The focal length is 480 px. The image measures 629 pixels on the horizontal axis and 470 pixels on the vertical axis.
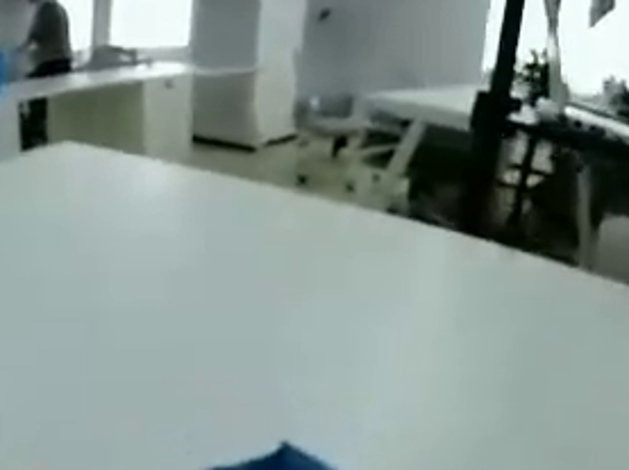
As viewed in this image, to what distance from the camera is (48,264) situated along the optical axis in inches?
15.18

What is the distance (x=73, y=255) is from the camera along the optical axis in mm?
403

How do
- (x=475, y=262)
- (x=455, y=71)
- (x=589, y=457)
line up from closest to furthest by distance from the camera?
(x=589, y=457) < (x=475, y=262) < (x=455, y=71)

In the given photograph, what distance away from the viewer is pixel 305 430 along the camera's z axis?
0.765 feet

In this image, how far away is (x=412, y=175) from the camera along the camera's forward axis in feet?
6.75

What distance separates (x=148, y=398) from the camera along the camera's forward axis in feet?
0.81

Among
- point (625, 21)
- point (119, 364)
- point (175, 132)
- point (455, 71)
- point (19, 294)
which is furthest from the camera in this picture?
point (455, 71)

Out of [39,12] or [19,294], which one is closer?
[19,294]

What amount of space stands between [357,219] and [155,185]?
0.874ft

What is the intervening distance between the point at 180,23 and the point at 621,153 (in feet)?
16.61

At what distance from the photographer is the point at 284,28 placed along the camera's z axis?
4014 mm

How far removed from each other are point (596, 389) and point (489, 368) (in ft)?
0.25

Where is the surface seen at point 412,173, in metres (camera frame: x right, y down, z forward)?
(0.417, -0.270, 2.049)

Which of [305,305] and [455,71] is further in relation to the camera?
[455,71]

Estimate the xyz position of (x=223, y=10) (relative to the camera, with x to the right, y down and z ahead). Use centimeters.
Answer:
(-82.8, -199.5, 389.9)

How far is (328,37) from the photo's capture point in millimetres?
4608

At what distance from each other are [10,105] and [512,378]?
7.568 ft

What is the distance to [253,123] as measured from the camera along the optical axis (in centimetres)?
390.5

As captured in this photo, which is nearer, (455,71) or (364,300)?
(364,300)

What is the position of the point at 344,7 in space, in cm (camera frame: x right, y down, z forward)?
(24.9, -229.0, 447.0)

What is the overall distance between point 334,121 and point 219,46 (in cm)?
163.3

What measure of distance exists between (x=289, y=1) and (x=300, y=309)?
4.21 meters

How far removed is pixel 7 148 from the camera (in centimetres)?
187.8
